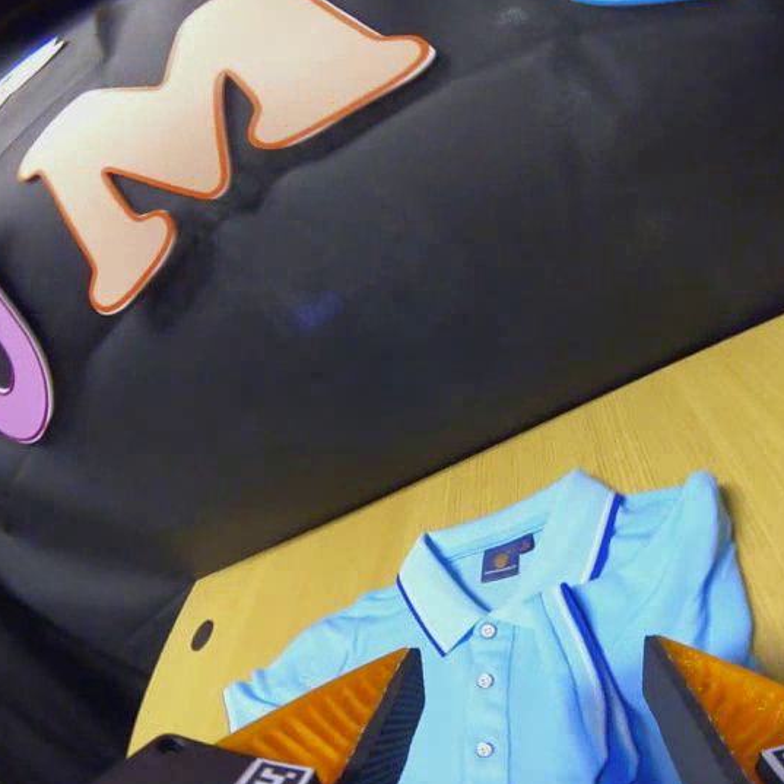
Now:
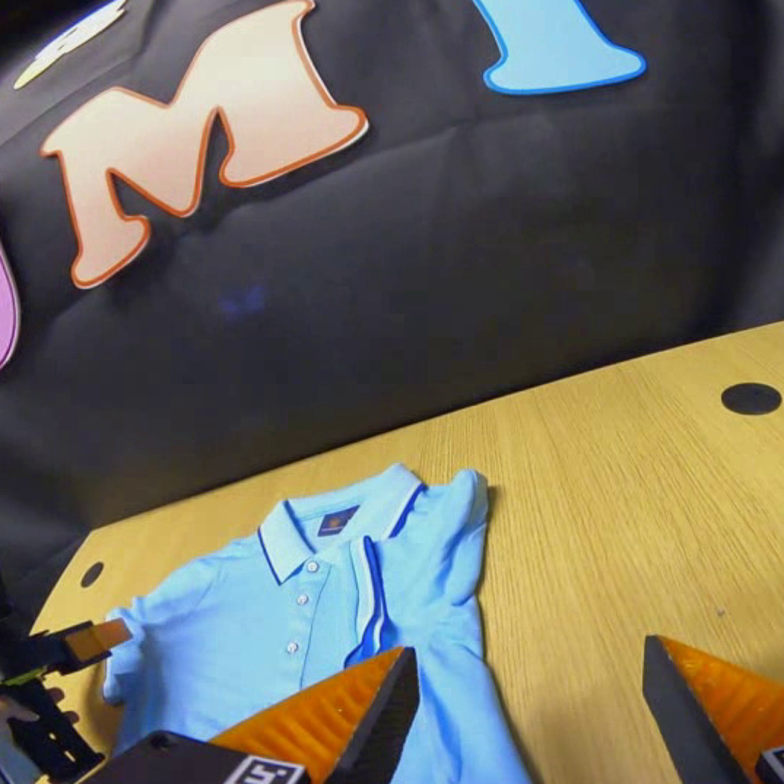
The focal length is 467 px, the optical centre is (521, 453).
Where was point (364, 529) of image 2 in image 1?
[555, 569]
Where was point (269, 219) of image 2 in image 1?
[331, 179]
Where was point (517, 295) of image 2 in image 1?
[682, 231]
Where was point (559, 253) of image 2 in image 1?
[719, 175]
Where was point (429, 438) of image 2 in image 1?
[599, 429]
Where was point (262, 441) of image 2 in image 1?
[381, 459]
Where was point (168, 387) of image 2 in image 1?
[246, 411]
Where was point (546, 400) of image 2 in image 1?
[744, 362]
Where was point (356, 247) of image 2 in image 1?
[460, 192]
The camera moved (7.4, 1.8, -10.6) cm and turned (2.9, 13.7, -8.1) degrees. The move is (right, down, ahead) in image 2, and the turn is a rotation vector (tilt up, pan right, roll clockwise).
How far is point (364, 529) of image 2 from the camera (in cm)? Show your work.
In image 1: (555, 569)
Lens distortion: too large to triangulate
Depth by eye ≈ 36.9 cm
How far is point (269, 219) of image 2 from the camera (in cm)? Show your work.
In image 1: (331, 179)
Lens distortion: too large to triangulate
Depth by eye ≈ 33.8 cm
